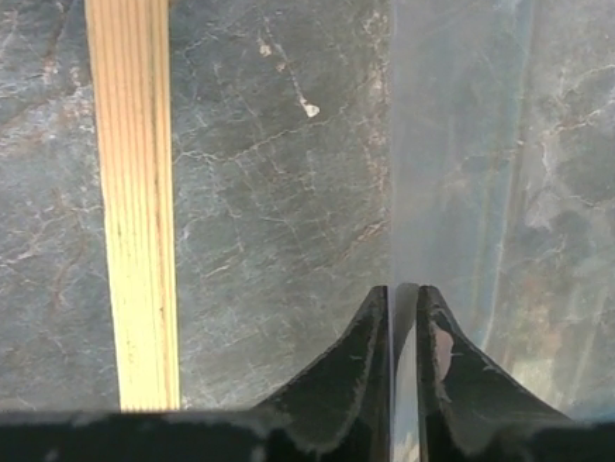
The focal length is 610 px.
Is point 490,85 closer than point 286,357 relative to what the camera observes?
Yes

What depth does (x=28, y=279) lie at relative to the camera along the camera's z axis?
212 mm

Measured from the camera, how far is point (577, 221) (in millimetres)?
258

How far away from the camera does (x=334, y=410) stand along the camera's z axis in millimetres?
77

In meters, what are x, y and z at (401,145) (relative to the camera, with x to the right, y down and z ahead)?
(0.034, -0.031, 0.217)

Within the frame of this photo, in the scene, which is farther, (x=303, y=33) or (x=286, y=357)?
(x=286, y=357)

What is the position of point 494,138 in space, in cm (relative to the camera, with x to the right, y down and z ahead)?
(7.2, -3.5, 22.5)

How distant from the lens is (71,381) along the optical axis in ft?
0.777

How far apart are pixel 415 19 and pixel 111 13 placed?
90mm

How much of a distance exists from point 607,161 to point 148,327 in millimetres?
194

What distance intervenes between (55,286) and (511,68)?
0.567ft

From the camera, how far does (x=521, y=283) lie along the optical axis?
0.884 ft

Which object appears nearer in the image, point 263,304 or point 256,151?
point 256,151

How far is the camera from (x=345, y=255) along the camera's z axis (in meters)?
0.237

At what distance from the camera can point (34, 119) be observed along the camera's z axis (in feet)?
0.611

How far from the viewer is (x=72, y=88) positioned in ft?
0.604

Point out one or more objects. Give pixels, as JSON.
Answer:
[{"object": "thin clear pane", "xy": [467, 92]}]

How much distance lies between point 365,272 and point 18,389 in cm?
12.9
